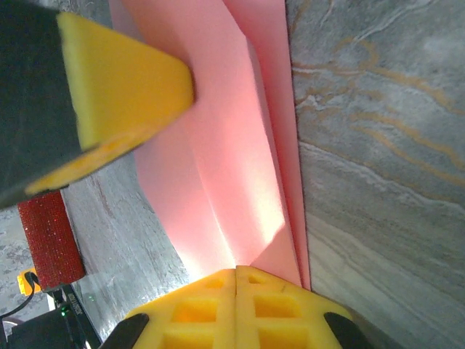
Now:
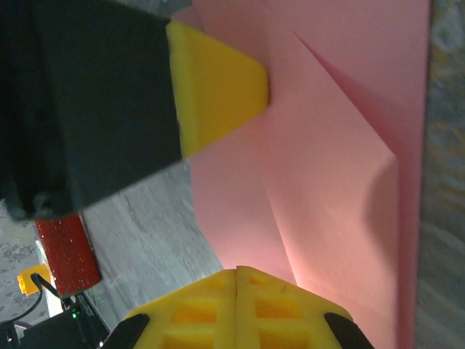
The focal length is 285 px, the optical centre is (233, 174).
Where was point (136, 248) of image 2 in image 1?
[108, 236]
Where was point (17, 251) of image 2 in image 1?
[20, 253]
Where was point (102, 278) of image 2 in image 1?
[85, 273]
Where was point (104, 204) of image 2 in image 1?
[83, 194]
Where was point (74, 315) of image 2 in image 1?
[63, 314]
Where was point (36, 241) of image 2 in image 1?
hidden
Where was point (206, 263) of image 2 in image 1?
[161, 243]
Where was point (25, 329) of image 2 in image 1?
[15, 325]
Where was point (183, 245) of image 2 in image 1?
[142, 226]
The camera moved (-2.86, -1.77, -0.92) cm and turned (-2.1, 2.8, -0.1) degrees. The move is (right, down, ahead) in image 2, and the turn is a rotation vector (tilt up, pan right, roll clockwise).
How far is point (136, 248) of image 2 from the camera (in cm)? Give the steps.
In image 1: (108, 236)
Lens distortion: small
Without the rotation = (108, 236) rotated by (2.1, -2.8, 0.1) degrees = (92, 226)
Shift in x = 92 - 136 = -44 px
Pixels from centre = 92 - 233 = -141 px
Depth = (focal length * move right - pixels from centre * move ahead) / shift = (285 * (-2.86) - (-141) * (-0.92)) / (-44) = (-815.1 - 129.72) / (-44) = -944.82 / (-44) = 21.5 cm
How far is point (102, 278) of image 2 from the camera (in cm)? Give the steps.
In image 1: (85, 273)
Lens distortion: small
Without the rotation = (85, 273) rotated by (2.1, -2.8, 0.1) degrees = (69, 264)
Shift in x = 69 - 102 = -33 px
Pixels from centre = 69 - 233 = -164 px
Depth = (focal length * move right - pixels from centre * move ahead) / shift = (285 * (-2.86) - (-164) * (-0.92)) / (-33) = (-815.1 - 150.88) / (-33) = -965.98 / (-33) = 29.3 cm
